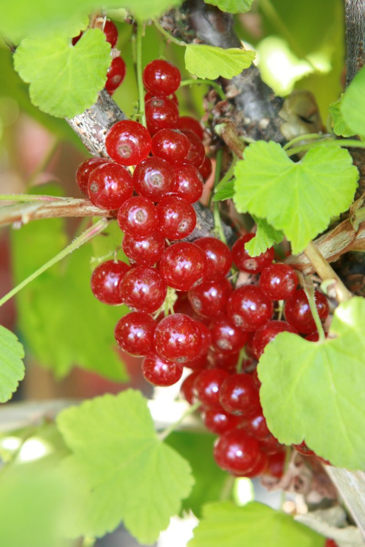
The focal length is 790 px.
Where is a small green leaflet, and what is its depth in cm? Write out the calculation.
Pixel: (121, 468)
Edge pixels: (93, 399), (153, 541)
Apparent size = √((153 - 93)² + (541 - 399)²) = 154 px
Actual size ≈ 3.5 cm
Distance from the camera = focal length × actual size / apparent size = 790 × 3.5 / 154 = 18.0 cm
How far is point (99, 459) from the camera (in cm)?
18.0
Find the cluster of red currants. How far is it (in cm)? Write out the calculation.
Pixel: (117, 59)
Edge pixels: (105, 19), (117, 87)
Apparent size = √((117 - 105)² + (87 - 19)²) = 69 px
Actual size ≈ 1.5 cm
Distance from the camera = focal length × actual size / apparent size = 790 × 1.5 / 69 = 17.2 cm
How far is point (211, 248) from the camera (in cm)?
16.3
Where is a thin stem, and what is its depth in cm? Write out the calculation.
Pixel: (140, 74)
Edge pixels: (138, 23), (145, 126)
Apparent size = √((145 - 138)² + (126 - 23)²) = 103 px
Actual size ≈ 2.1 cm
Distance from the camera = focal length × actual size / apparent size = 790 × 2.1 / 103 = 16.1 cm
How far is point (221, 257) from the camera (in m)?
0.163
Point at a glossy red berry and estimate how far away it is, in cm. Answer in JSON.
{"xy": [183, 265], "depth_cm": 15.3}
